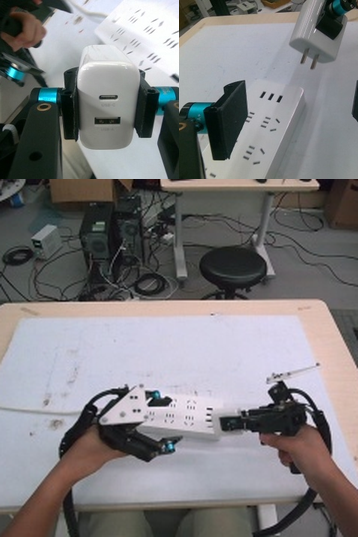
please estimate depth for the charger at pixel (315,33)
Report lengths in centimeters. Leave out the unit.
14.2
The point at (341,54) or the point at (333,97): which one is nearer the camera?
point at (333,97)
ok so the power strip at pixel (277,108) and the point at (270,59), which one is further away from the camera in this shot
point at (270,59)
Does the point at (245,36) sit beyond the 27 cm mark from the camera? True or false?
true
